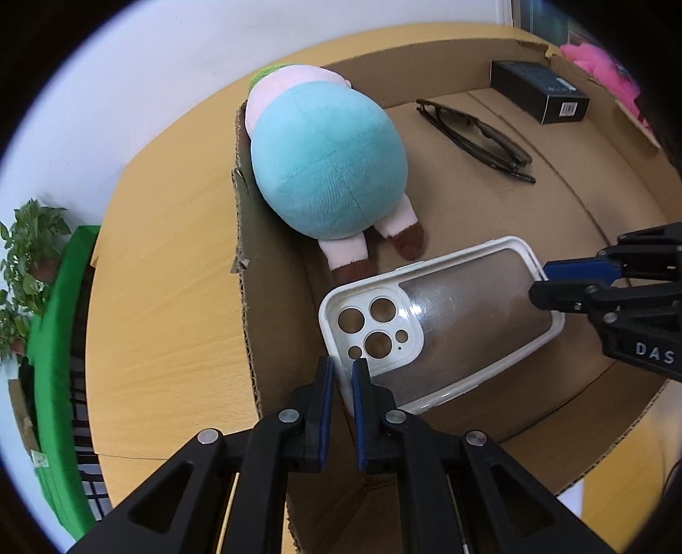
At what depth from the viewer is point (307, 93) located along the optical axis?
0.117 m

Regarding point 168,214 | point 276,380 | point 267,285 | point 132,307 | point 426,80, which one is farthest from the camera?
point 168,214

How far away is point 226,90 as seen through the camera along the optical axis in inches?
17.96

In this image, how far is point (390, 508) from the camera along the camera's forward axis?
10.2 cm

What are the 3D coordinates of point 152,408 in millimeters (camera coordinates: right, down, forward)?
(-201, 119, 204)

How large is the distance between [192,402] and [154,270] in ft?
0.589

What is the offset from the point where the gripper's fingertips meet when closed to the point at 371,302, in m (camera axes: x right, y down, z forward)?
(0.016, -0.031, 0.015)

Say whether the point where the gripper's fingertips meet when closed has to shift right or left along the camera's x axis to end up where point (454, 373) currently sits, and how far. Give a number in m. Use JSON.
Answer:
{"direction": "right", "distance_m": 0.066}

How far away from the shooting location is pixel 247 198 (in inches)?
5.41

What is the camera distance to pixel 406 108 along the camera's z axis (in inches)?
9.41

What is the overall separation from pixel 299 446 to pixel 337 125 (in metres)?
0.134

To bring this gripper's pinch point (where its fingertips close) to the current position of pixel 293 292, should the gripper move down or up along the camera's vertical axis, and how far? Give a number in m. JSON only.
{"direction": "up", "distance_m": 0.037}

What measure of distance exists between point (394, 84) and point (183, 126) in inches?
20.67

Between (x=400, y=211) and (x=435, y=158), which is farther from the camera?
(x=435, y=158)

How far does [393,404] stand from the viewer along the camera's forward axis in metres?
0.092

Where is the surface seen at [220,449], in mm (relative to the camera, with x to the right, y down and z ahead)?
(-36, 45, 62)

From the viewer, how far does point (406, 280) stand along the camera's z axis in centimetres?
15.4

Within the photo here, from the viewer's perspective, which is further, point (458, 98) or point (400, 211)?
point (458, 98)

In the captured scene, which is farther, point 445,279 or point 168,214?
point 168,214

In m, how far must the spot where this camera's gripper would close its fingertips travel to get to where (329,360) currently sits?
0.015

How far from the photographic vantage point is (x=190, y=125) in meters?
0.429

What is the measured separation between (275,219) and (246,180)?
0.035 metres

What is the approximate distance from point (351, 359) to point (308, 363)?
23 mm

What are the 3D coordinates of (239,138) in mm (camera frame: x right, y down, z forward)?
(-76, -116, 157)

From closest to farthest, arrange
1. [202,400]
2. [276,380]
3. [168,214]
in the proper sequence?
[276,380]
[202,400]
[168,214]

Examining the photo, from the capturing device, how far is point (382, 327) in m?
0.141

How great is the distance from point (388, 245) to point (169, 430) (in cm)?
26.3
